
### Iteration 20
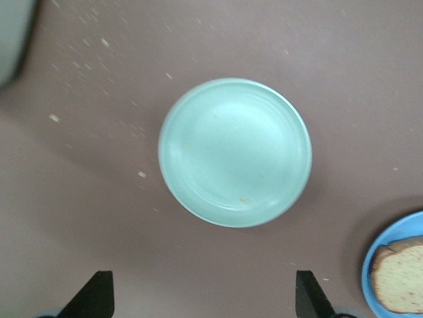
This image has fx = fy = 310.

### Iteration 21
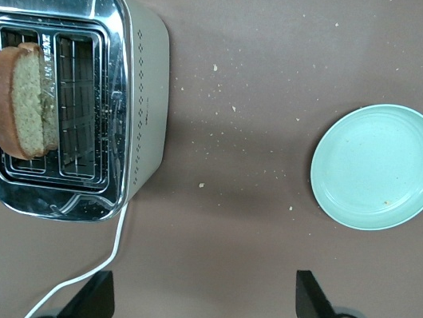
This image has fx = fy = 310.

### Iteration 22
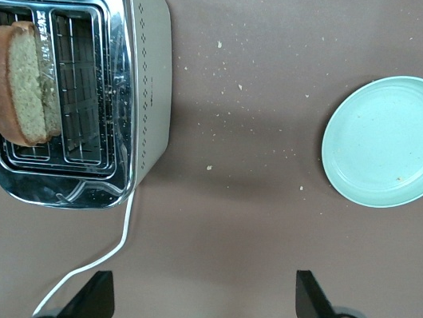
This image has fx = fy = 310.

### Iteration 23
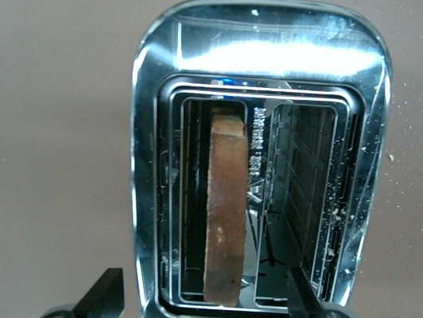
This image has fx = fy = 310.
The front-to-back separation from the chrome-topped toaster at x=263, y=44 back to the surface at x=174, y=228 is 3.5 centimetres.
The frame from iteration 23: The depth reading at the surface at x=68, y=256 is 42.5 centimetres.
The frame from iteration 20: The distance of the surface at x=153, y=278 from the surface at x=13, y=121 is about 32.1 centimetres.
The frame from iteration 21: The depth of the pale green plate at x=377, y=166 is 46.7 centimetres.
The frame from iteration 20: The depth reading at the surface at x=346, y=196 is 41.5 centimetres.
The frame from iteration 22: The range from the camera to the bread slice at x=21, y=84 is 25.7 centimetres.
